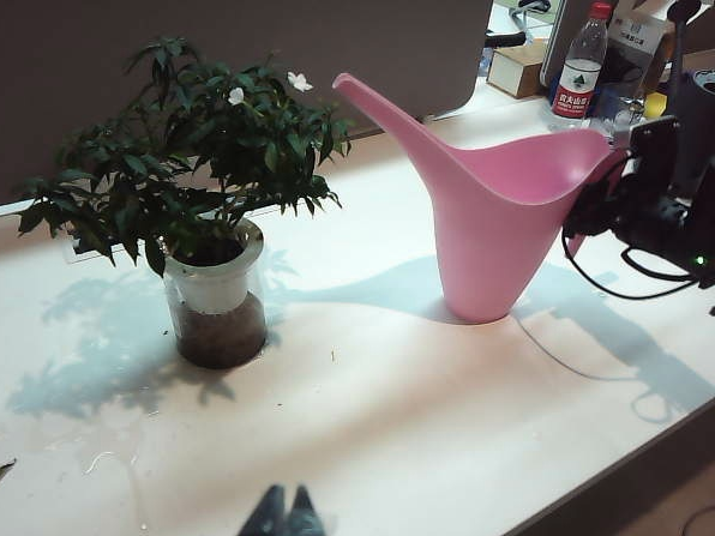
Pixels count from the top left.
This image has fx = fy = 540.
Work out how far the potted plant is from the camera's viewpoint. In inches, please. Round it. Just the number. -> 16
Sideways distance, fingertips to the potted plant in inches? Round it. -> left 3
